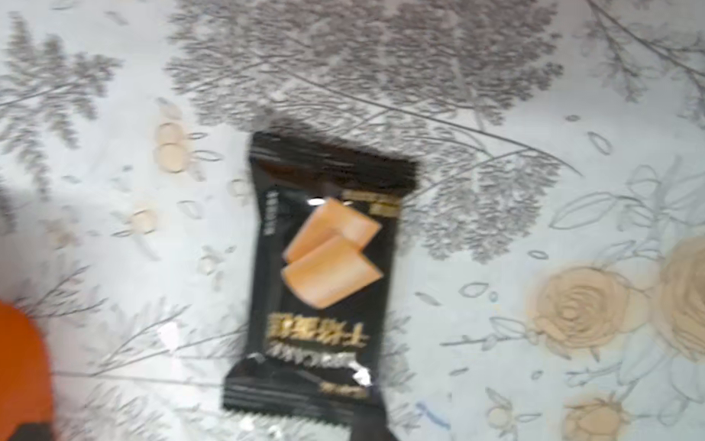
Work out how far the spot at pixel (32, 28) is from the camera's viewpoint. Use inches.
5.7 inches.
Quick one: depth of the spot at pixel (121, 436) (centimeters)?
18.7 centimeters.
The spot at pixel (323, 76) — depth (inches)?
6.5 inches.
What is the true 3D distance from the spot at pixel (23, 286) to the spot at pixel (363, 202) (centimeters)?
12.4 centimeters.
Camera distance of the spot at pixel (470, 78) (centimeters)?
17.4 centimeters.
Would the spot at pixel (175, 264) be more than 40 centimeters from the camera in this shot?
Nope.
